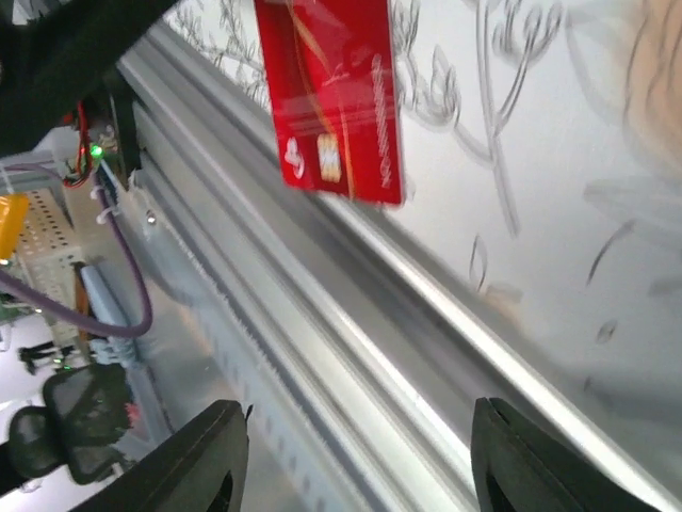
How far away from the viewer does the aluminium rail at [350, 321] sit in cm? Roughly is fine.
about 14 cm
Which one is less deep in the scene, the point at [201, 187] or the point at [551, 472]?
the point at [551, 472]
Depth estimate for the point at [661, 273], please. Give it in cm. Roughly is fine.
about 6 cm
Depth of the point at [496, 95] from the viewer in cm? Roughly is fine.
about 8 cm
